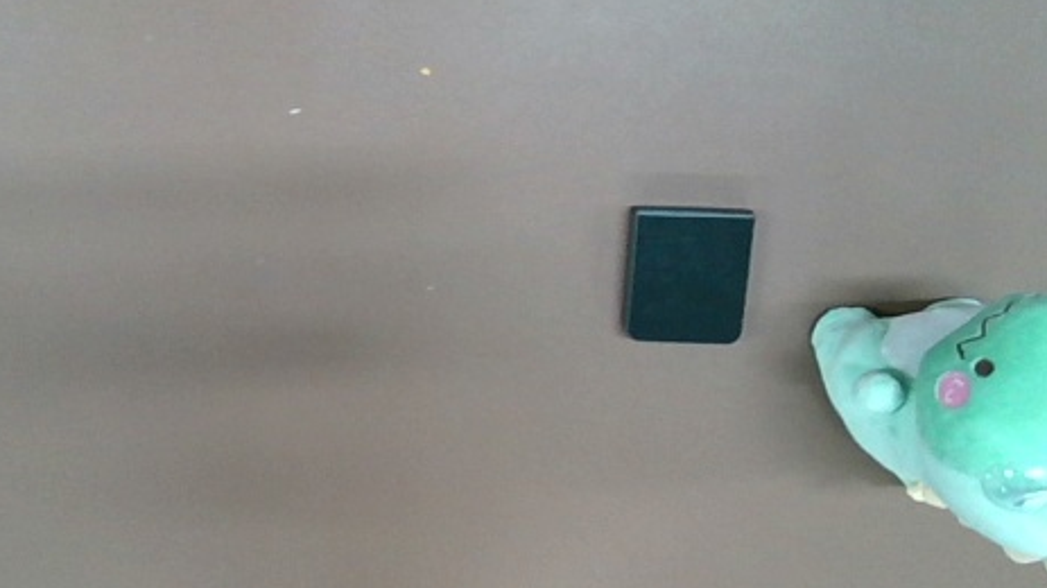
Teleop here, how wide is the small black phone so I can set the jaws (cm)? 7.6
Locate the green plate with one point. Not found.
